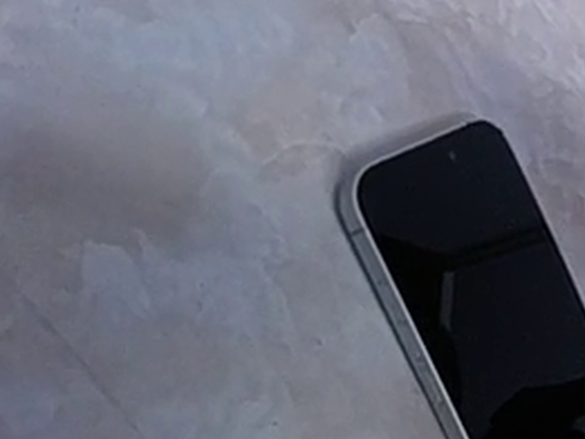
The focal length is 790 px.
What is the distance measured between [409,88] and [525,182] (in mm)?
49

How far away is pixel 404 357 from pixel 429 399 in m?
0.014

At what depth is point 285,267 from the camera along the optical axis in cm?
20.2

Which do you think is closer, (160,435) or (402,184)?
(160,435)

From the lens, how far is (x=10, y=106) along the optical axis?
6.91 inches

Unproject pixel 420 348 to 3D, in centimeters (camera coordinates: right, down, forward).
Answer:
(3.5, 3.5, 21.2)

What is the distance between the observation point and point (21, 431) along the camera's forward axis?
0.507 ft

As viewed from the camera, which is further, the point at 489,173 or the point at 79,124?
the point at 489,173

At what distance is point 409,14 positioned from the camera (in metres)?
0.261

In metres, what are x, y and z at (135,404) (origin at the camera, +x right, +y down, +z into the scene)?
(-0.035, 0.041, 0.170)

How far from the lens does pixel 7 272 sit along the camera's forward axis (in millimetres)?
164

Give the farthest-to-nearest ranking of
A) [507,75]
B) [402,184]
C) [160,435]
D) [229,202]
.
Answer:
[507,75]
[402,184]
[229,202]
[160,435]

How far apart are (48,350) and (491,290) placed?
130 millimetres

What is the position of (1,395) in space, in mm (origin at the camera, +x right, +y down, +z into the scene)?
(-61, 37, 155)

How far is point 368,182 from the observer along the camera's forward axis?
21.8 cm

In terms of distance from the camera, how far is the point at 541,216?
0.825 feet

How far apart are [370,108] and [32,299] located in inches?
4.67

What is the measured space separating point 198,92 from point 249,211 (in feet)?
0.112

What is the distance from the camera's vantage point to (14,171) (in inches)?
6.75

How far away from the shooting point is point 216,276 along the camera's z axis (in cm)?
19.1

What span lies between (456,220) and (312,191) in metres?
0.046

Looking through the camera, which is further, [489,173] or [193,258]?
[489,173]

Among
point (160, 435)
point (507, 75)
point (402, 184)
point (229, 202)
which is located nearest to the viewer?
point (160, 435)
